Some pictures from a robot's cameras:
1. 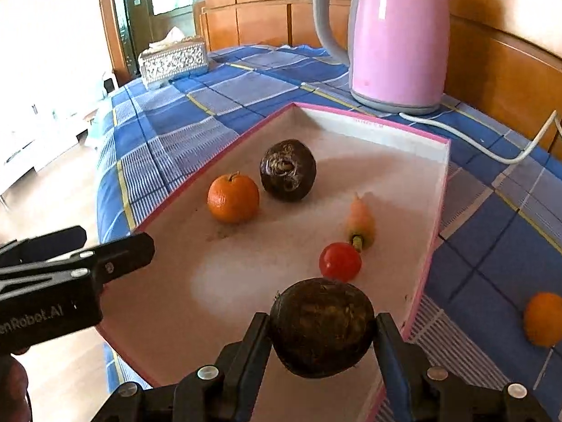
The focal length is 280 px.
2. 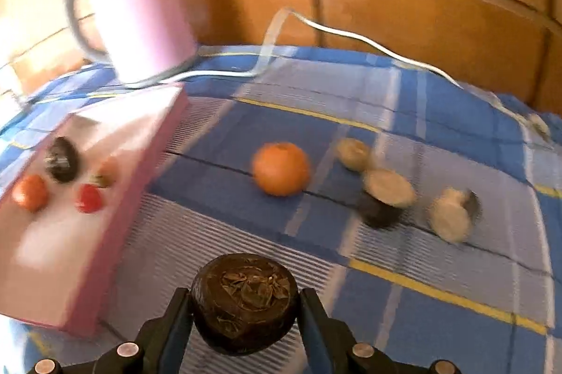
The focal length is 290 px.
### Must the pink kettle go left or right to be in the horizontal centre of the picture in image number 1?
left

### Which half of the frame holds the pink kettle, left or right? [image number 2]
left

